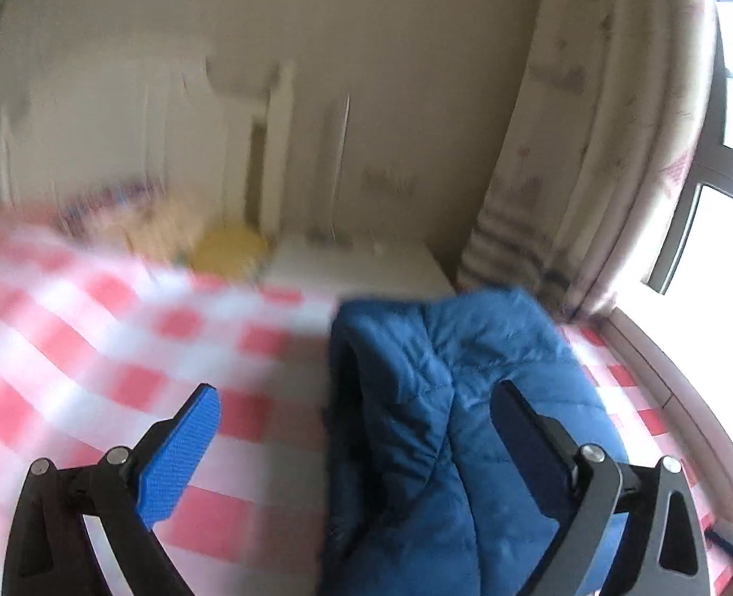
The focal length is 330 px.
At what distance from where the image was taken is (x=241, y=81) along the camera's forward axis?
0.80 metres

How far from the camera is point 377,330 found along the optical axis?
232 mm

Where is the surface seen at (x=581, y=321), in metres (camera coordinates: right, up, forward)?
(0.430, -0.048, 0.553)

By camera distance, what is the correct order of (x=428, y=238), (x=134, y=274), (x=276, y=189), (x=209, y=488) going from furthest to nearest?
(x=428, y=238)
(x=276, y=189)
(x=134, y=274)
(x=209, y=488)

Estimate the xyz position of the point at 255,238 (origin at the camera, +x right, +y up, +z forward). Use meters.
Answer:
(-0.359, 0.192, 1.010)

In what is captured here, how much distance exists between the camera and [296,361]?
355mm

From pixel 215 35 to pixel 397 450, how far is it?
3.813 feet

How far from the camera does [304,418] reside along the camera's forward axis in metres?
0.29

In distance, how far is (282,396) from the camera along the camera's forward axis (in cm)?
30.7

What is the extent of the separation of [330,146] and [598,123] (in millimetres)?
778

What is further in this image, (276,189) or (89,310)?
(276,189)

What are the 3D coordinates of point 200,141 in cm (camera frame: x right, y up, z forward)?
(-53.0, 50.2, 86.8)

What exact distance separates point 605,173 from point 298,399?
686 mm

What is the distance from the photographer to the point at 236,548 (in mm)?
166

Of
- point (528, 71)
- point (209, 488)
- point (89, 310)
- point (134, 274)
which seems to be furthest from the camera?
point (528, 71)

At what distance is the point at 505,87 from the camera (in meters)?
0.88

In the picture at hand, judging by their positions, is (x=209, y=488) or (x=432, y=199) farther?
(x=432, y=199)

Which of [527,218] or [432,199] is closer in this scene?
[527,218]

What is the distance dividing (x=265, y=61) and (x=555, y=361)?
3.479 ft

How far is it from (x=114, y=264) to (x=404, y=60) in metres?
0.97

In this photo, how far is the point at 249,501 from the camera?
0.665 feet

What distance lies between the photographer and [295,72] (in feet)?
2.69

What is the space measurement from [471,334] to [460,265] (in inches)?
29.95
